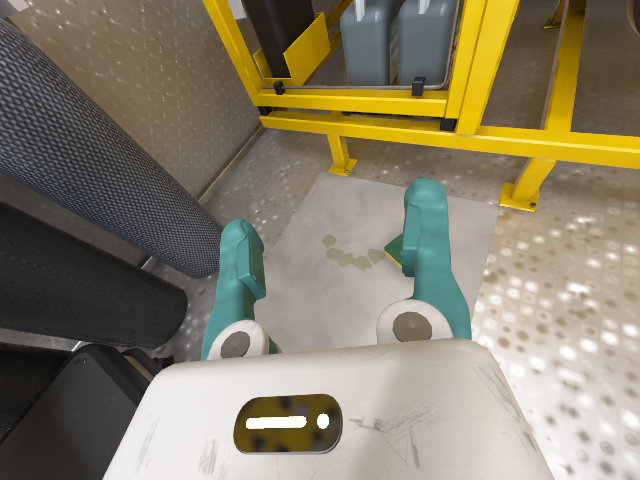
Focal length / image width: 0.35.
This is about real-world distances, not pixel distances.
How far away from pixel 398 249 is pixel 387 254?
0.030 m

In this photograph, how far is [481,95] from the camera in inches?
17.68

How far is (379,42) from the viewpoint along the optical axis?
51.9cm

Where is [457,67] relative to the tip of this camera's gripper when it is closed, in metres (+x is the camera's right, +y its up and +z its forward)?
(0.240, 0.295, 0.312)

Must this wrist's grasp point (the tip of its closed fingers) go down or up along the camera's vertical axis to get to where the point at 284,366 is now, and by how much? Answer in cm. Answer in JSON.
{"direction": "down", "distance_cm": 3.7}

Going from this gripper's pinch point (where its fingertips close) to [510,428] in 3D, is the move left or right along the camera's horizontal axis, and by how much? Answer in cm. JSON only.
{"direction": "right", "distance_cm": 2.3}

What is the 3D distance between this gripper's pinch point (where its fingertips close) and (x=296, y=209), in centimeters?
66.8

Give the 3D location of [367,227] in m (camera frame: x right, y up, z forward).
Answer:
(0.131, 0.035, 0.677)

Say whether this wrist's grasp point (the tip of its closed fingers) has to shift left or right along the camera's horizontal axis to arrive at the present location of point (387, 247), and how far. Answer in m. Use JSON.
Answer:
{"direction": "right", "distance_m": 0.160}

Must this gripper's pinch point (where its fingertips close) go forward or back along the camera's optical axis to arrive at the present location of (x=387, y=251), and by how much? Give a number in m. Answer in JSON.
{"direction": "forward", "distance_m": 0.468}

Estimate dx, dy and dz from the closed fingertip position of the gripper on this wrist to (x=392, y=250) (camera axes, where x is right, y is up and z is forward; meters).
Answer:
(0.170, -0.037, 0.465)

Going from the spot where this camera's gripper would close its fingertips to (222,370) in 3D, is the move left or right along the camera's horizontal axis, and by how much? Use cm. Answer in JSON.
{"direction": "left", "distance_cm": 2.4}

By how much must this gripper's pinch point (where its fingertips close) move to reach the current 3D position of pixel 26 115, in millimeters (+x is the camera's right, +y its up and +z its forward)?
(-408, 160, 214)

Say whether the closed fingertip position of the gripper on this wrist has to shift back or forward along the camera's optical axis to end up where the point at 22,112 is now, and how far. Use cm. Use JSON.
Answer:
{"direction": "forward", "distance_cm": 21.1}

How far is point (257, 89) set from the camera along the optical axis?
0.706 metres

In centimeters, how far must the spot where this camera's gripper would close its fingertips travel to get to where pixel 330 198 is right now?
65.4

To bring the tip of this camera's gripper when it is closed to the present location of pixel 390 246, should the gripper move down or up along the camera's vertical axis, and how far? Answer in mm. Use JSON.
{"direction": "down", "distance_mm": 27}

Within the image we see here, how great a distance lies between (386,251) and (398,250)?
0.028m

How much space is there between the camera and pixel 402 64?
0.534 metres

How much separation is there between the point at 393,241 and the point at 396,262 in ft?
0.172
